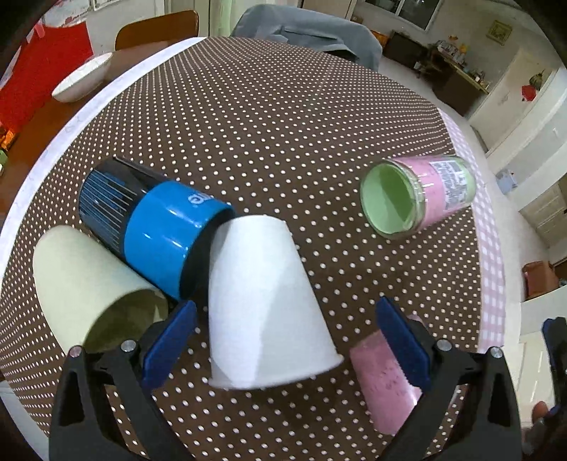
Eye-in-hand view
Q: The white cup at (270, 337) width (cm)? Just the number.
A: 5.9
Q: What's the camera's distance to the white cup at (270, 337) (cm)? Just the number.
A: 9.2
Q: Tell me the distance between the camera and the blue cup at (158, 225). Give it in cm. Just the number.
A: 10.2
